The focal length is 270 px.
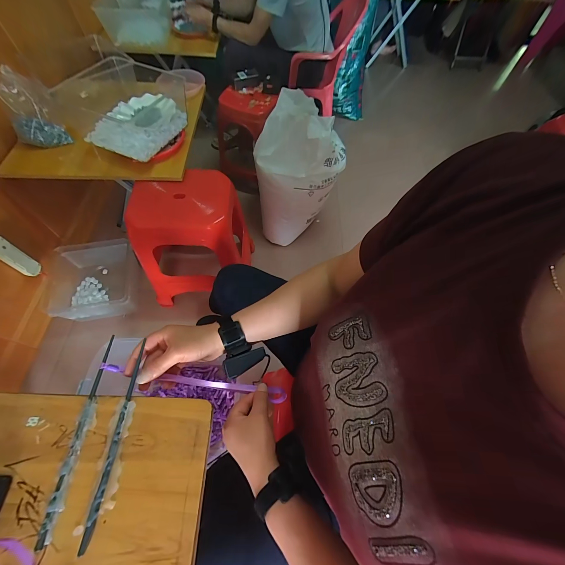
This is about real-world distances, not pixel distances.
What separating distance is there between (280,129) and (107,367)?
3.225 feet

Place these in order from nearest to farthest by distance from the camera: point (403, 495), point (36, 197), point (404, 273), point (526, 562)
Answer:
1. point (526, 562)
2. point (403, 495)
3. point (404, 273)
4. point (36, 197)

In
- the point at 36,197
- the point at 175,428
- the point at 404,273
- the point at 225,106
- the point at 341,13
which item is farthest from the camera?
the point at 341,13

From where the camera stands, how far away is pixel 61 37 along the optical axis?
1.167m

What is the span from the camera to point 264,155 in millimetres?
1103

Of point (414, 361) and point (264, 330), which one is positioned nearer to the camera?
point (414, 361)

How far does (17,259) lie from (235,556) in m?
1.162

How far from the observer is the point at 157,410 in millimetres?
362

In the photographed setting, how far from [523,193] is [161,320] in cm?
127.2

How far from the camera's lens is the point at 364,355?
0.239 meters

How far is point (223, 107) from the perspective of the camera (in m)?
1.269

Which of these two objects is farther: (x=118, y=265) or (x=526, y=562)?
(x=118, y=265)

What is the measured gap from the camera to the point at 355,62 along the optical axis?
168.6cm

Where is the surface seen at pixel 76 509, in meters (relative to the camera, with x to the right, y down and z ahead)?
(-0.237, 0.261, 0.310)

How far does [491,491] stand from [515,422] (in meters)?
0.041

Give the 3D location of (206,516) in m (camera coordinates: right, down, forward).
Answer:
(-0.130, 0.400, 0.459)

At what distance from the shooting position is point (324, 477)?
26.6cm

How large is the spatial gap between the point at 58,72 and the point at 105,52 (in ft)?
0.936

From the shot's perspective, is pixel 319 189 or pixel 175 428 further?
pixel 319 189

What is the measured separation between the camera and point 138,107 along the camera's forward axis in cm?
96.2

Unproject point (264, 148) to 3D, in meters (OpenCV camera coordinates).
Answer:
(-0.075, -0.544, 1.095)

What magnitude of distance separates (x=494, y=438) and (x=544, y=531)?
3.9 cm

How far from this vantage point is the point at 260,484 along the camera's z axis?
0.338 metres
